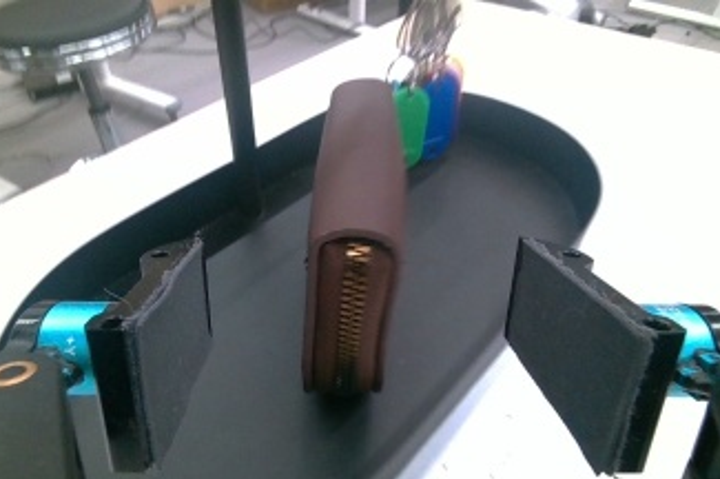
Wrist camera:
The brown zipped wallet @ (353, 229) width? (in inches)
The width of the brown zipped wallet @ (353, 229) is 0.9 in.
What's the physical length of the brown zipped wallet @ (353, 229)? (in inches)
Along its longest axis, the brown zipped wallet @ (353, 229) measures 4.6 in.
